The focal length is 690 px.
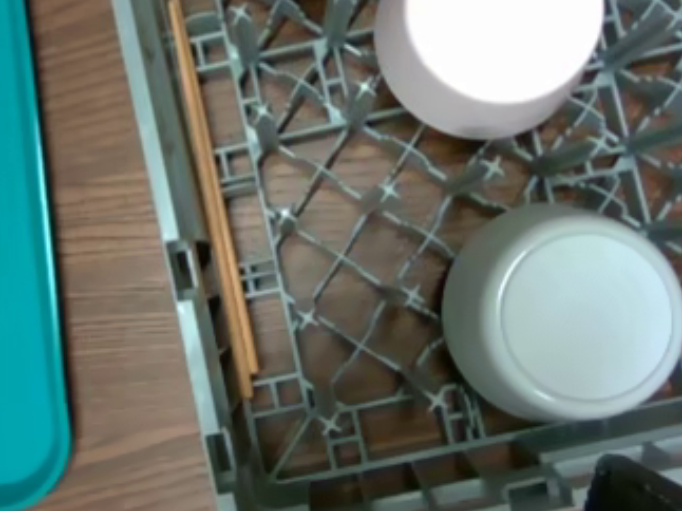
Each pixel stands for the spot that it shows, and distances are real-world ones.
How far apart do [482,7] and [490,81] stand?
0.037 metres

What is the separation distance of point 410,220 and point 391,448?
0.140 metres

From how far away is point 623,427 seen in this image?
41.2 centimetres

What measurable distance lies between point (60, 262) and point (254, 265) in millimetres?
126

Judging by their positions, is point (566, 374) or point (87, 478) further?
point (87, 478)

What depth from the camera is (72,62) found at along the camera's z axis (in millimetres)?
426

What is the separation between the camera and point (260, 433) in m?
0.420

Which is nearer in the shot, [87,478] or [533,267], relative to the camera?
[533,267]

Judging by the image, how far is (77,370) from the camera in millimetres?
422

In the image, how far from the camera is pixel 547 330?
13.63 inches

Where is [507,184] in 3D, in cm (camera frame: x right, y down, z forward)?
(10.2, -4.4, 44.0)

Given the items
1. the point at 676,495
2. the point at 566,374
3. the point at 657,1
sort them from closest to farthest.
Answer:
the point at 676,495 → the point at 566,374 → the point at 657,1

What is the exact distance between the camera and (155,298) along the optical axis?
42.6 centimetres

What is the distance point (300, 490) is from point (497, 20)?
0.280 meters

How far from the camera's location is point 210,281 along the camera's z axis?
402 mm

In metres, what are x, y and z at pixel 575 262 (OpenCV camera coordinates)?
(0.112, 0.003, 0.347)

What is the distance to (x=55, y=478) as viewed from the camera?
40.9cm
